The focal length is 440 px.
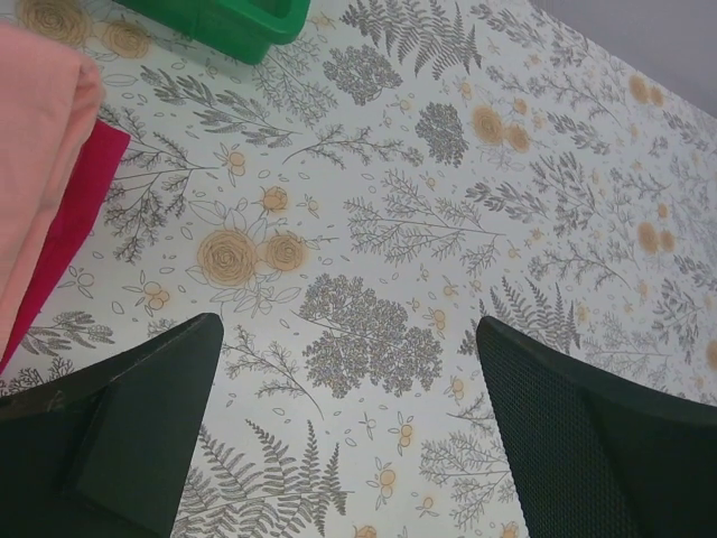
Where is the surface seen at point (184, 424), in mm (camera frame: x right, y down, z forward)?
(-45, 41, 120)

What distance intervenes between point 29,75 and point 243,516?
0.875 ft

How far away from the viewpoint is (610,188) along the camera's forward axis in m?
0.50

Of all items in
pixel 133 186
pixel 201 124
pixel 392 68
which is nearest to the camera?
pixel 133 186

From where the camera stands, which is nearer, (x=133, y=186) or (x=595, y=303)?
(x=133, y=186)

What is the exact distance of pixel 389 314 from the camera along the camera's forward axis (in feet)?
1.14

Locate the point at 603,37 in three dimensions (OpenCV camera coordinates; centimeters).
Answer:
(32.5, -30.1, 55.6)

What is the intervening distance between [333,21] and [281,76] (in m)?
0.08

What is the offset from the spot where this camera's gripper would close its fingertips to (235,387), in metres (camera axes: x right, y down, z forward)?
(-0.073, 0.057, 0.138)

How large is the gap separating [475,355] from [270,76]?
0.925 feet

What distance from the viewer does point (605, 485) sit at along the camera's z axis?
75mm

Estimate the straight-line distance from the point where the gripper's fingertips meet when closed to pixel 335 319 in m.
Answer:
0.18

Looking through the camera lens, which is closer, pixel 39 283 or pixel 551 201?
pixel 39 283

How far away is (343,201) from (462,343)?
156 mm

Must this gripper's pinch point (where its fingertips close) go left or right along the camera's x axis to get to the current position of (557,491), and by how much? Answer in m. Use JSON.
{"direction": "right", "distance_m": 0.045}

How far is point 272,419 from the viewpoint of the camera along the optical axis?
0.965 feet

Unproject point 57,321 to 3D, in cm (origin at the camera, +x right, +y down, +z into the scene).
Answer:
(-16.7, 2.7, 24.9)

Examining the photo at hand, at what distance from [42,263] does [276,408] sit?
165 mm

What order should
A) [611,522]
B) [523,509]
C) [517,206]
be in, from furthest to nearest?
[517,206] → [523,509] → [611,522]

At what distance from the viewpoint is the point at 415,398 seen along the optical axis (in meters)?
0.35

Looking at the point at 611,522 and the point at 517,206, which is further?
the point at 517,206

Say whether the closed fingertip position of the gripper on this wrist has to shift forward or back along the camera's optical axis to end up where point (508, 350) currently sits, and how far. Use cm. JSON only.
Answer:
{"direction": "back", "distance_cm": 2.8}

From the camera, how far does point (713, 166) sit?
2.042 ft

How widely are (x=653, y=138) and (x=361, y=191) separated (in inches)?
17.82

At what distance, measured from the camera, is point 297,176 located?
13.00 inches

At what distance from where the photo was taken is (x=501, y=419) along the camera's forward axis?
0.13 m

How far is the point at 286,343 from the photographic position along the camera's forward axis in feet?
1.01
